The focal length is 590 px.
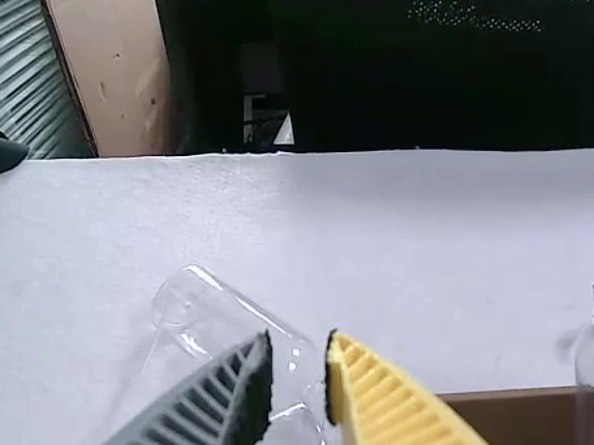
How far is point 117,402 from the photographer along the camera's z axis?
0.282 metres

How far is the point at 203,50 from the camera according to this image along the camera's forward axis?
4.691ft

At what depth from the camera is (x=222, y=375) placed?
112 millimetres

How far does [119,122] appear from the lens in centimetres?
99.6

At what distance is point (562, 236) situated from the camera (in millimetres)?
363

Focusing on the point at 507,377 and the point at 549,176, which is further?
the point at 549,176

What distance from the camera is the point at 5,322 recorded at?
33.4 cm

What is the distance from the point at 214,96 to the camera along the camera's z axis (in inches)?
59.26

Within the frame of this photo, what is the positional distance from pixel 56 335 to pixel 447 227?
242 millimetres

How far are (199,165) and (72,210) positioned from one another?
0.098 meters

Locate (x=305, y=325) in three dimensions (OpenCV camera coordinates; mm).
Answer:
(5, 56, 315)

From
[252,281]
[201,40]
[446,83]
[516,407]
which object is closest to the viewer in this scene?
[516,407]

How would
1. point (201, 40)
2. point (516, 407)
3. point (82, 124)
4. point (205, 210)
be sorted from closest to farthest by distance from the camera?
1. point (516, 407)
2. point (205, 210)
3. point (82, 124)
4. point (201, 40)

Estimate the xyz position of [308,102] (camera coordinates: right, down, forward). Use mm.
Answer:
(11, -117, 572)

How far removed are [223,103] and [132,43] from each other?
0.513 m

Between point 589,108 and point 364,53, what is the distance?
0.213m

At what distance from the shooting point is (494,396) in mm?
216

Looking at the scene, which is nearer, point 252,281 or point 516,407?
point 516,407

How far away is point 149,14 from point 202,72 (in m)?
0.305

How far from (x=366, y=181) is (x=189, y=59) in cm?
101.3

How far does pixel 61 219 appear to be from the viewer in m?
0.413

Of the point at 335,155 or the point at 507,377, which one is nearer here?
the point at 507,377

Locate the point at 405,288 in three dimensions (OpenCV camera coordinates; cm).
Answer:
(6.2, 3.8, 33.4)
